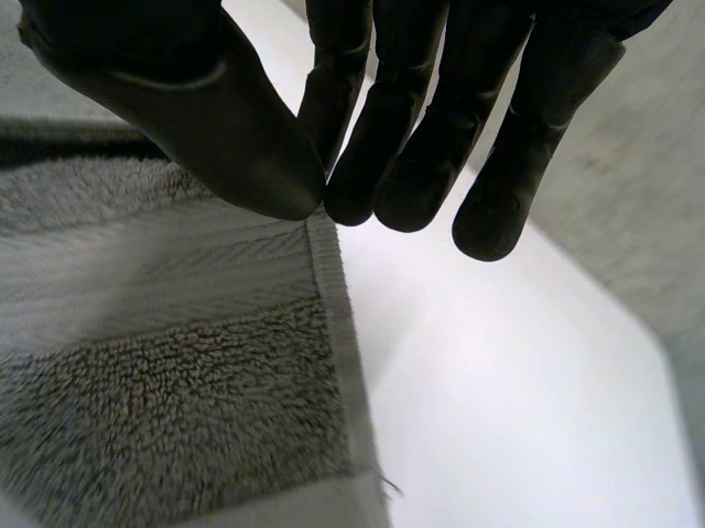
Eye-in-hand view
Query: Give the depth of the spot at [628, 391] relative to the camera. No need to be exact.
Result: ~48 cm.
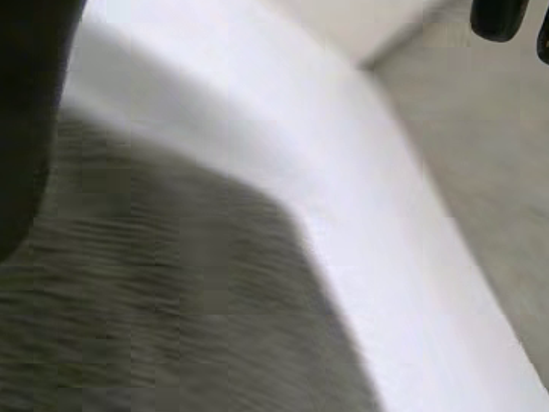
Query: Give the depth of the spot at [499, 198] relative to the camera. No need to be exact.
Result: ~72 cm.
